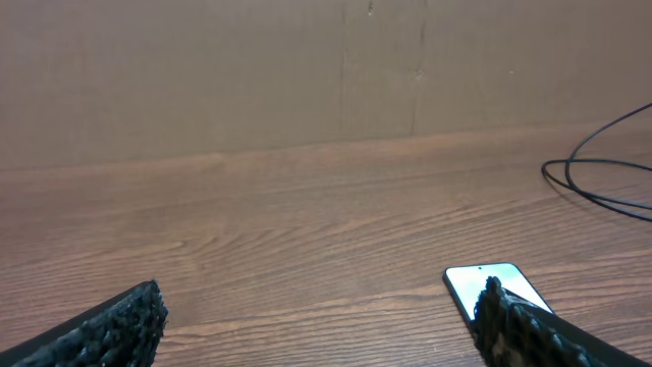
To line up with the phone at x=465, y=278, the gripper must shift right.
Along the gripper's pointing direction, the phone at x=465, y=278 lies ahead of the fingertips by 6.9 in.
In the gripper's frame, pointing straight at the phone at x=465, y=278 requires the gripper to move down.
